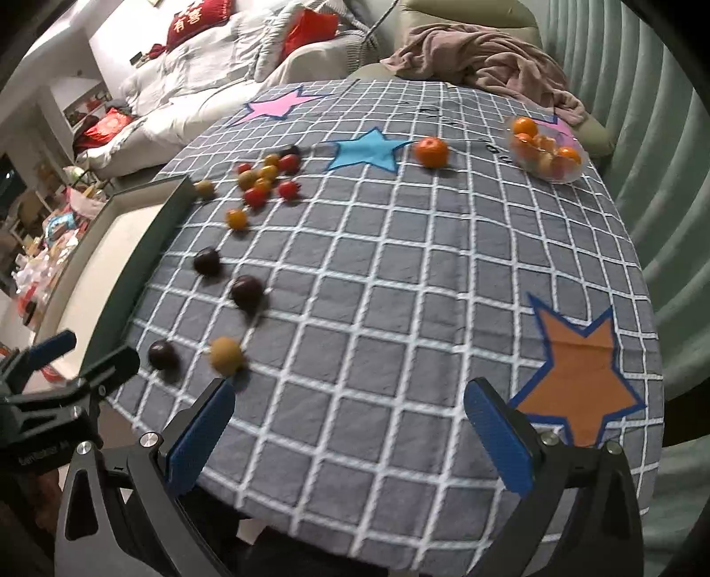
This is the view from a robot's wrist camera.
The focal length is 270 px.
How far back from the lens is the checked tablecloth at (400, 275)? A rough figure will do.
The checked tablecloth at (400, 275) sits 21 centimeters from the camera.
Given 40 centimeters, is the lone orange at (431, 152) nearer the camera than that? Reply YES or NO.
YES
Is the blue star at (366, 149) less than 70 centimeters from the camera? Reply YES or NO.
YES
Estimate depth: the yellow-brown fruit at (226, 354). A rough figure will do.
Seen from the camera, the yellow-brown fruit at (226, 354) lies at a depth of 17 centimeters.
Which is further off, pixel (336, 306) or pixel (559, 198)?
Of the two, pixel (336, 306) and pixel (559, 198), the farther is pixel (559, 198).
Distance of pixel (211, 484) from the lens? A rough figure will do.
The camera sees pixel (211, 484) at a depth of 14 centimeters.
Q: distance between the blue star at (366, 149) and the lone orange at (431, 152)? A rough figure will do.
The segment joining the blue star at (366, 149) and the lone orange at (431, 152) has a length of 8 centimeters.
